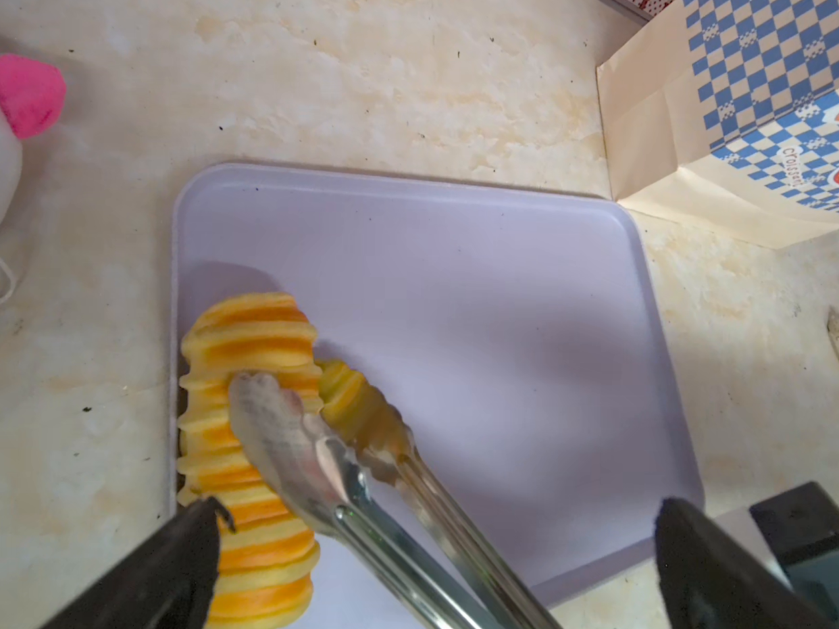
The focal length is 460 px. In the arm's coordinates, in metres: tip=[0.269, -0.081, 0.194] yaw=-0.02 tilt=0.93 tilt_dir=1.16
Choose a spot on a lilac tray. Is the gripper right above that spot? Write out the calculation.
Lilac tray: at (480, 286)
Going straight down, the gripper lands at: (278, 486)
Gap right in the image: about 0.131 m
Gap up in the image: about 0.124 m
Image right, in the arm's axes = (cos(yaw), sin(yaw)) = (cos(-0.02), sin(-0.02)) = (1.000, -0.020)
Image up, in the arm's axes = (-sin(yaw), cos(yaw)) = (0.020, 1.000)
Move = gap right * image right + gap up * image up = 0.131 * (1.000, -0.020) + 0.124 * (0.020, 1.000) = (0.133, 0.121) m
Goal = tip + move = (0.269, -0.081) + (0.133, 0.121) = (0.402, 0.040) m
Distance to move = sqrt(0.133^2 + 0.121^2) = 0.180 m
Lined up (within 0.02 m)? 0.180 >= 0.02, so no
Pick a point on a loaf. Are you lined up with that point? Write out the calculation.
Loaf: at (244, 337)
Going straight down, the gripper lands at: (278, 486)
Gap right in the image: about -0.030 m
Gap up in the image: about 0.063 m
Image right, in the arm's axes = (cos(yaw), sin(yaw)) = (cos(-0.02), sin(-0.02)) = (1.000, -0.020)
Image up, in the arm's axes = (-sin(yaw), cos(yaw)) = (0.020, 1.000)
Move = gap right * image right + gap up * image up = -0.030 * (1.000, -0.020) + 0.063 * (0.020, 1.000) = (-0.029, 0.064) m
Goal = tip + move = (0.269, -0.081) + (-0.029, 0.064) = (0.240, -0.017) m
Distance to move = sqrt((-0.029)^2 + 0.064^2) = 0.070 m
Lined up (within 0.02 m)? 0.070 >= 0.02, so no
